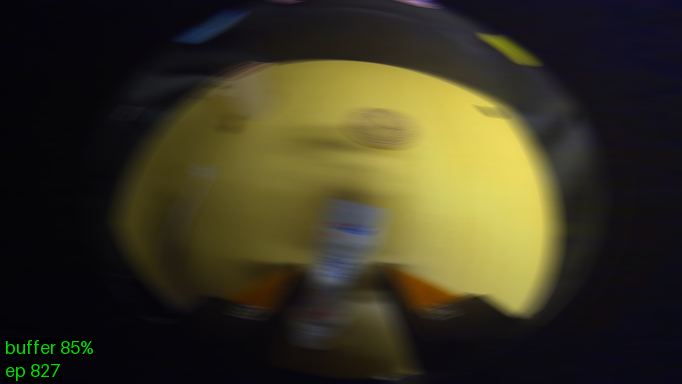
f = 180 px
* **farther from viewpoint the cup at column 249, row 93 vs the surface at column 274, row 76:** the surface at column 274, row 76
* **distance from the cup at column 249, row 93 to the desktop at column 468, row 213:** 13.3in
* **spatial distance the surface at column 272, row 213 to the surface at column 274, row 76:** 16.0in
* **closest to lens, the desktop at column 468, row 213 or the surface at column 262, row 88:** the desktop at column 468, row 213
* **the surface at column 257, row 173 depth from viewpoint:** 7.2in
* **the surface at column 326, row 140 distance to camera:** 7.9in
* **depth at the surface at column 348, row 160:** 7.4in
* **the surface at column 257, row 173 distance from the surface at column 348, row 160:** 4.2in
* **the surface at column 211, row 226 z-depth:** 6.1in
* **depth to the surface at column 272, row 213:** 6.4in
